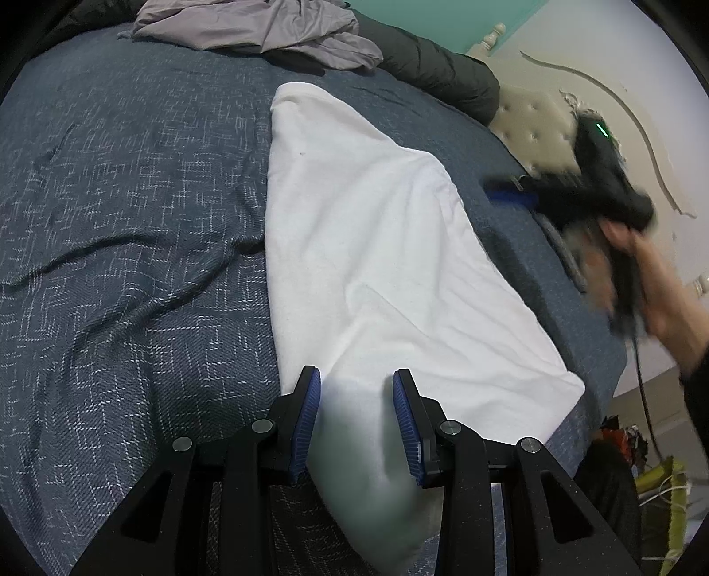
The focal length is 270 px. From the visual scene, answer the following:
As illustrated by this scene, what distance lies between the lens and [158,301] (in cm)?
10.4

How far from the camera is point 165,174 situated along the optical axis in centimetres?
13.3

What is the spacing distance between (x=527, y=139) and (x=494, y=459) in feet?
3.869

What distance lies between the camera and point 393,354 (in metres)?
0.147

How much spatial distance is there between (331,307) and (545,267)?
43.7 centimetres

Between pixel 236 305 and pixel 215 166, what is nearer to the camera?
pixel 236 305

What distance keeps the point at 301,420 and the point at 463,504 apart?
57 mm

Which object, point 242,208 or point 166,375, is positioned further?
point 242,208

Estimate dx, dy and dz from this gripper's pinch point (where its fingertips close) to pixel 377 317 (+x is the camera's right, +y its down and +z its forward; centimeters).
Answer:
(1.3, -2.5, 2.6)

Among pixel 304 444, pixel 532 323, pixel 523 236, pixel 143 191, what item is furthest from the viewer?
pixel 523 236

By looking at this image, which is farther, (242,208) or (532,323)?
(532,323)

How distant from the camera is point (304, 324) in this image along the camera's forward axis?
136 millimetres

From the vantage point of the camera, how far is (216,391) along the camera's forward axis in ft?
0.342

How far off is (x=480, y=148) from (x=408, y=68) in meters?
0.378

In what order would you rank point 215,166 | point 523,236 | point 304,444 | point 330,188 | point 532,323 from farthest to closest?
point 523,236 > point 532,323 > point 330,188 > point 215,166 > point 304,444

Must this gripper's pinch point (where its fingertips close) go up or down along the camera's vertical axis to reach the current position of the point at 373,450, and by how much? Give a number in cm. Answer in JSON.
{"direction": "down", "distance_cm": 3.3}

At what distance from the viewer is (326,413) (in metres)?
0.115

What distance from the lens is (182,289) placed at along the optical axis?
11.6 cm

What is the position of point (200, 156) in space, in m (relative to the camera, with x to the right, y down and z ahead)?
(-0.111, -0.104, 0.153)

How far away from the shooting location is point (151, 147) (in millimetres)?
131

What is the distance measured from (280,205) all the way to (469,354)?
0.166 meters

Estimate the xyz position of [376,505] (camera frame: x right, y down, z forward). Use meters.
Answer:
(0.010, 0.092, 0.097)

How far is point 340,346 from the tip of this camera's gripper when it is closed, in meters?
0.015

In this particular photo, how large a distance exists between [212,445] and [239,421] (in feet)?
0.117

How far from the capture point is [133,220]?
11.1cm

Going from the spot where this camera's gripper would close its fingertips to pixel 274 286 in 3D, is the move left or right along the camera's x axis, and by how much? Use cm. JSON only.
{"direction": "left", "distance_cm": 4.2}

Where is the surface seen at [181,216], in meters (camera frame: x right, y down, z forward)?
(-0.103, -0.050, 0.131)
